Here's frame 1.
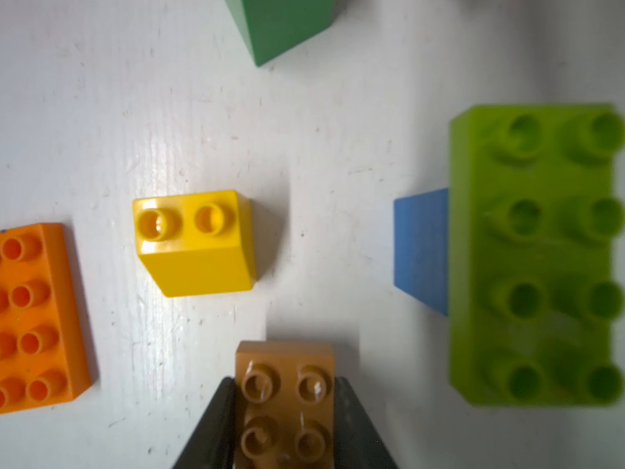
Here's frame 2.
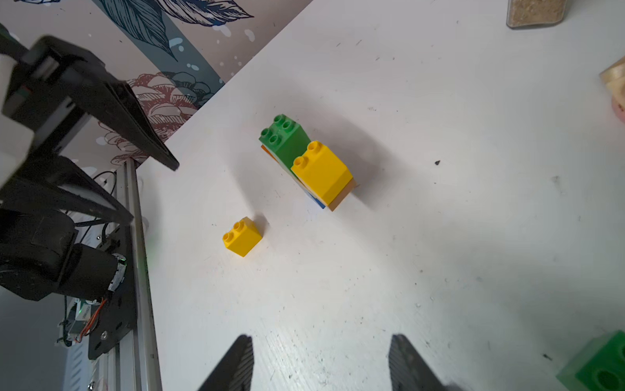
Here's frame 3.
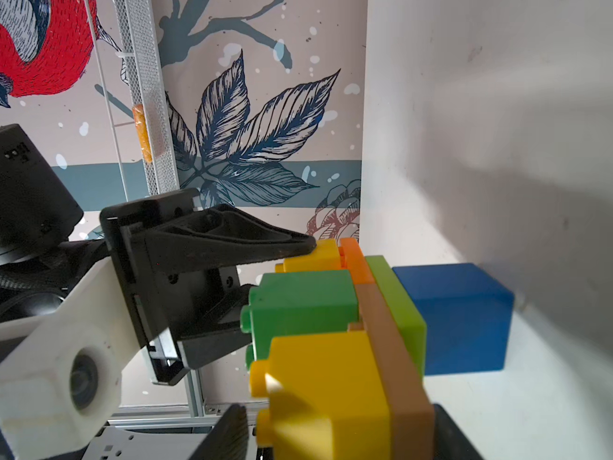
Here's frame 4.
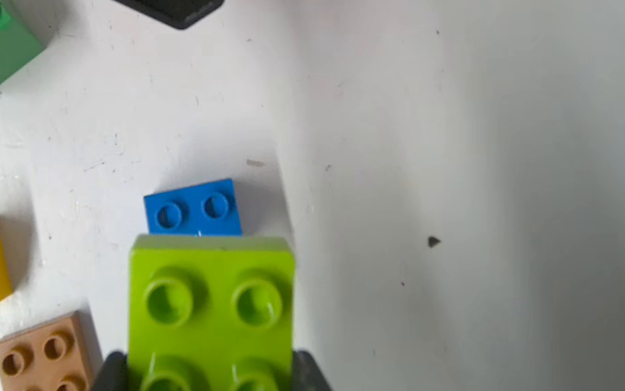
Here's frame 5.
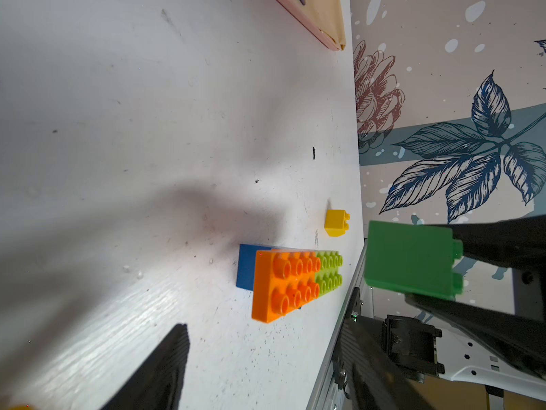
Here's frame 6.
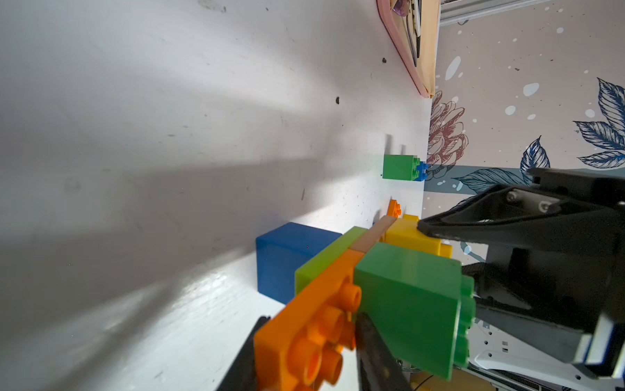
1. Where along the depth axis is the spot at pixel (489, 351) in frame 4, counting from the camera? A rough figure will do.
23 centimetres
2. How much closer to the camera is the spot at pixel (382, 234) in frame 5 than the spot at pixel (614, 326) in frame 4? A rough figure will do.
12 centimetres
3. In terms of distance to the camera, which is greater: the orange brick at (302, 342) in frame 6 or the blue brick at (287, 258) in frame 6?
The blue brick
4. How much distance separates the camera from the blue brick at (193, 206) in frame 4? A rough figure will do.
17 centimetres
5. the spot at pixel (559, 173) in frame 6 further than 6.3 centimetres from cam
Yes
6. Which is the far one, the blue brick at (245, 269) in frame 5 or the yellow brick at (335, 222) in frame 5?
The yellow brick
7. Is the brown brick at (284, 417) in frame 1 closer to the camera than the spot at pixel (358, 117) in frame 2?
Yes
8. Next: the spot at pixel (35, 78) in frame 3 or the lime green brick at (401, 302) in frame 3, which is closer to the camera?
The lime green brick at (401, 302) in frame 3
